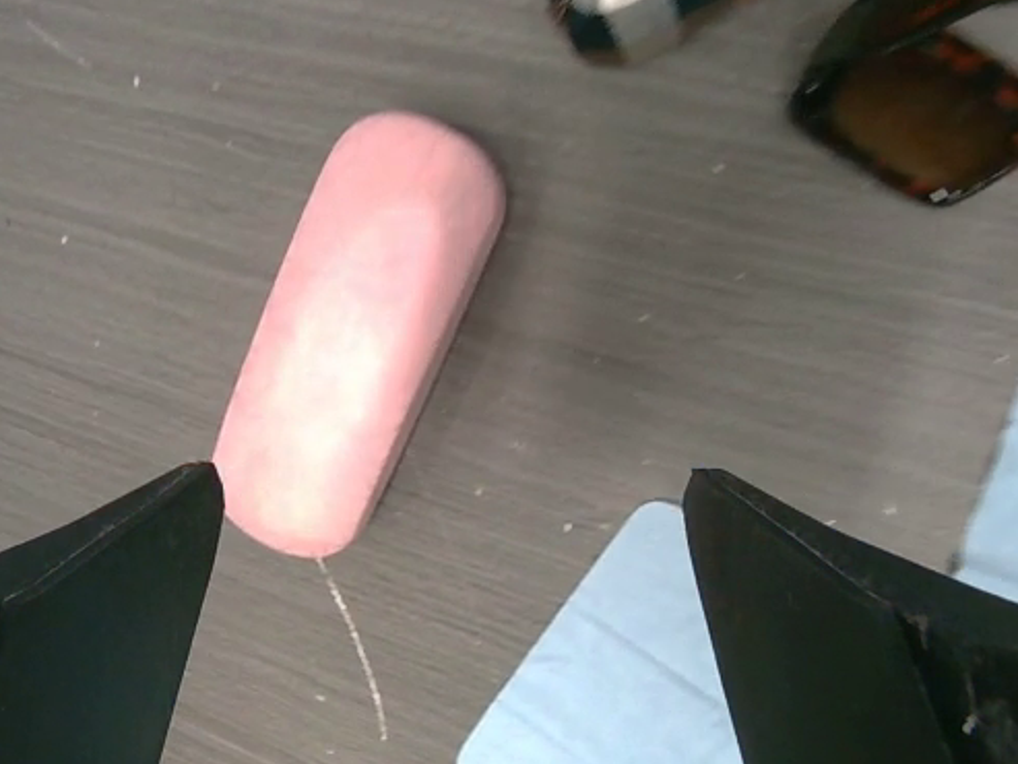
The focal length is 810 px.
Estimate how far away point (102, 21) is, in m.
0.321
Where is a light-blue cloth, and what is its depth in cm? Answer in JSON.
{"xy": [603, 750], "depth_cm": 29.5}
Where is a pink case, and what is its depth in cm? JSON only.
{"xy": [401, 219], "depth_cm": 25.8}
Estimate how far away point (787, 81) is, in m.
0.250
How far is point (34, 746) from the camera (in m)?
0.087
